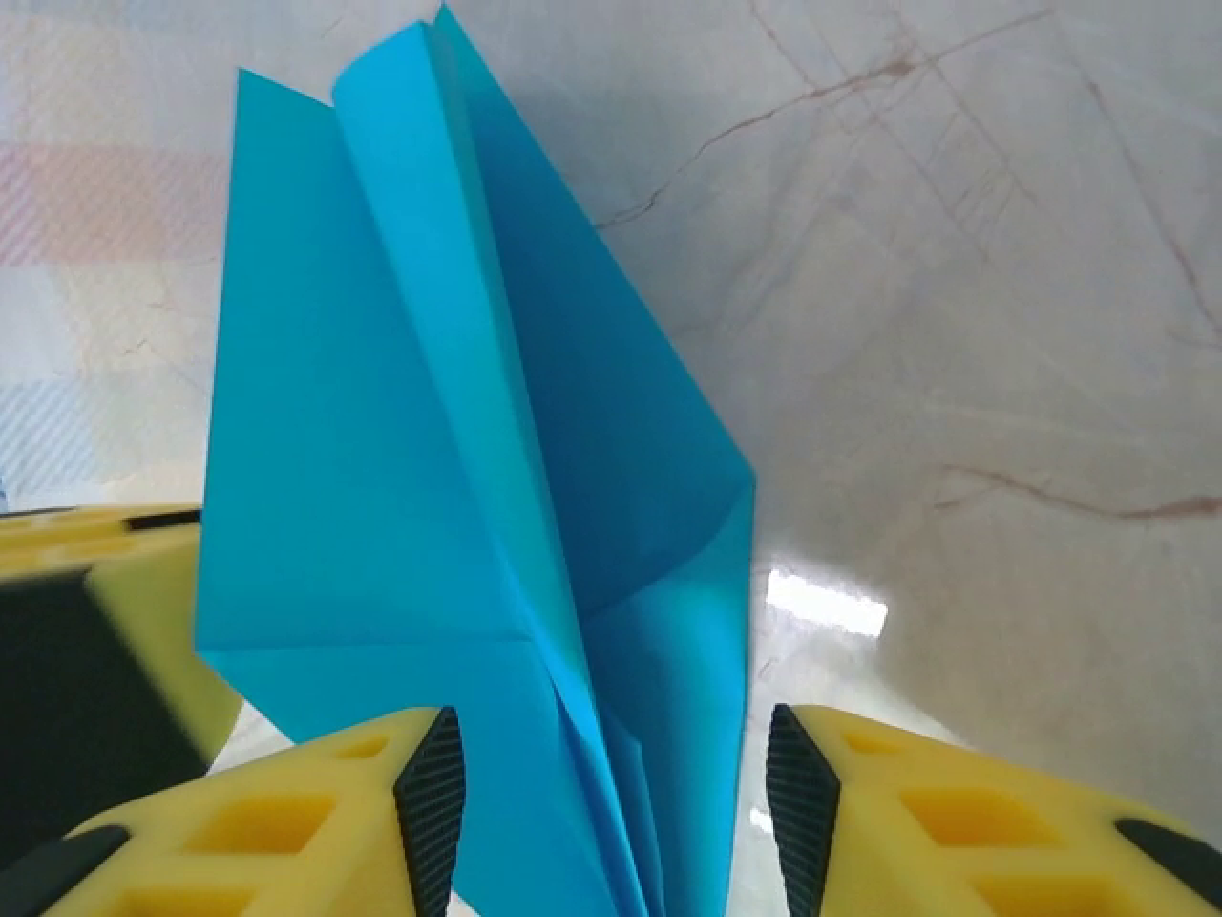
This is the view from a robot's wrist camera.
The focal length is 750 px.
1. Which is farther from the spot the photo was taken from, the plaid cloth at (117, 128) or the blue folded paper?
The plaid cloth
